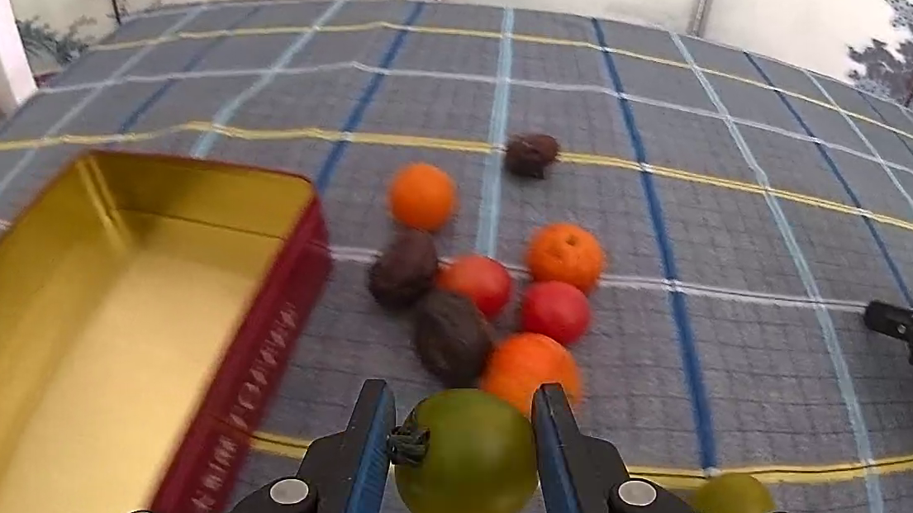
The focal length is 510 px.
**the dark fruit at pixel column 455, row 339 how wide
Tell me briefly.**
Somewhere near 3.1 cm.

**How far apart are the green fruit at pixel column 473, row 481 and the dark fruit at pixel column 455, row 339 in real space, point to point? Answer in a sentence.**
I'd say 9.2 cm.

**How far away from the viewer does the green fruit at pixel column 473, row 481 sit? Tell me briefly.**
Approximately 10.3 cm.

